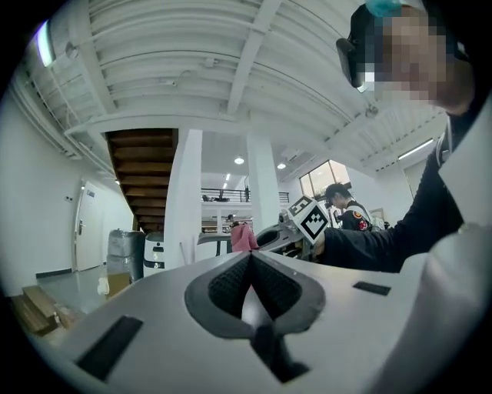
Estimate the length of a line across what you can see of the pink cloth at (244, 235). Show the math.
True span ≈ 4.7 cm
Edges: (231, 237), (254, 235)
Span in pixels = sqrt((254 - 231)^2 + (237 - 235)^2) = 23 px
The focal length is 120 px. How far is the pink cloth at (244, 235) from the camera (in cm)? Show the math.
Distance = focal length * true span / span in pixels = 120 * 4.7 / 23 = 24.5 cm
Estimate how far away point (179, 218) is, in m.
1.135
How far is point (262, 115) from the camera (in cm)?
145.8
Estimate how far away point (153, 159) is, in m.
1.603
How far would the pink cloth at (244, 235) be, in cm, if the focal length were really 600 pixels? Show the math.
Distance = focal length * true span / span in pixels = 600 * 4.7 / 23 = 122.6 cm
